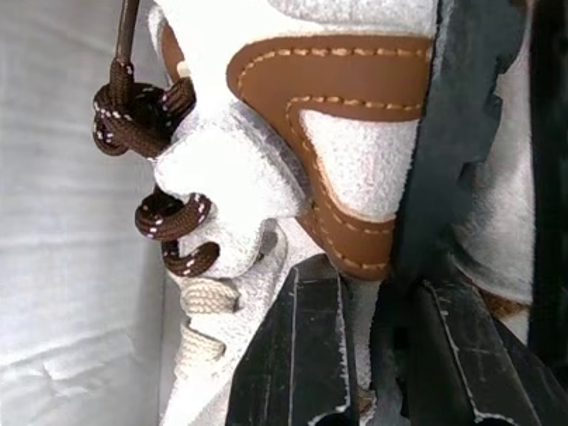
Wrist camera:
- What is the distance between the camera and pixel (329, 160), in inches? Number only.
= 3.2
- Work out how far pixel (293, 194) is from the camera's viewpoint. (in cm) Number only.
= 8.4
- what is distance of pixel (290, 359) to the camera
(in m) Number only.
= 0.067
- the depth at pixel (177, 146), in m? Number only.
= 0.089
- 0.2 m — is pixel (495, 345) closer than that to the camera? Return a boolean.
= True
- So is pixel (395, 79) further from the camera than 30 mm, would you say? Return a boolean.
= True
